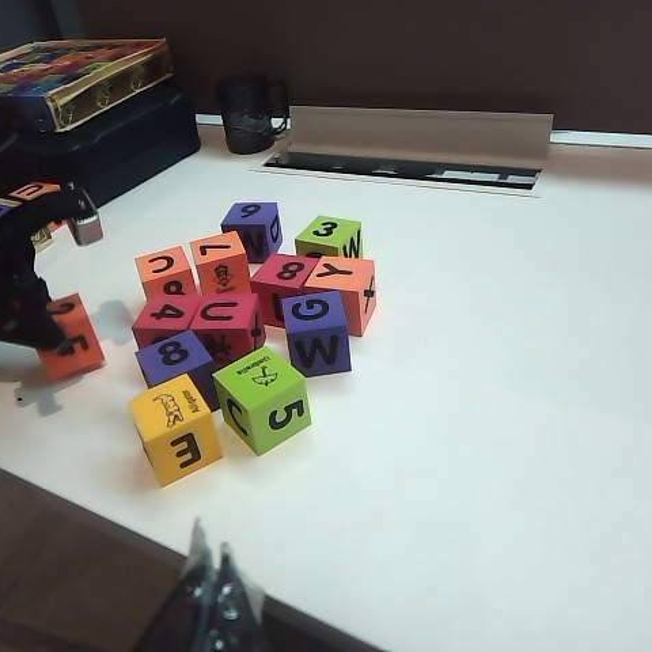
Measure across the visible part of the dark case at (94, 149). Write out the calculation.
Physical size ≈ 11.2 cm
Edges: (85, 122), (112, 199)
Size in pixels = sqrt((112 - 85)^2 + (199 - 122)^2) = 82 px
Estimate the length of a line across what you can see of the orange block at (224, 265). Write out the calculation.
Physical size ≈ 4.9 cm
Edges: (198, 271), (247, 260)
Size in pixels = sqrt((247 - 198)^2 + (271 - 260)^2) = 50 px
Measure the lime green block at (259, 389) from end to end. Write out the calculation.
Physical size ≈ 6.9 cm
Edges: (242, 357), (286, 437)
Size in pixels = sqrt((286 - 242)^2 + (437 - 357)^2) = 91 px
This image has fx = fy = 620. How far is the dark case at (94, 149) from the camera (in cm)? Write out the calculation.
Depth = focal length * physical size / size in pixels = 620 * 11.2 / 82 = 84.7 cm
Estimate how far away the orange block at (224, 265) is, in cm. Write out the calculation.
Depth = focal length * physical size / size in pixels = 620 * 4.9 / 50 = 60.8 cm
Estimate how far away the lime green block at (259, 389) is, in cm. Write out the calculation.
Depth = focal length * physical size / size in pixels = 620 * 6.9 / 91 = 47.0 cm
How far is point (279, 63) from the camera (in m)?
0.929
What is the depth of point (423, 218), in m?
0.712
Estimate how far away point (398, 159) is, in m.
0.850
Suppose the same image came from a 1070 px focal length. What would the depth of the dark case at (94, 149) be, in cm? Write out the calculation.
Depth = focal length * physical size / size in pixels = 1070 * 11.2 / 82 = 146.1 cm
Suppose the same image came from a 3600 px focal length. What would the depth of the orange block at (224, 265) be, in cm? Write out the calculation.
Depth = focal length * physical size / size in pixels = 3600 * 4.9 / 50 = 352.8 cm
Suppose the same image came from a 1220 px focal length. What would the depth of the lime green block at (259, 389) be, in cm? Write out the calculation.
Depth = focal length * physical size / size in pixels = 1220 * 6.9 / 91 = 92.5 cm
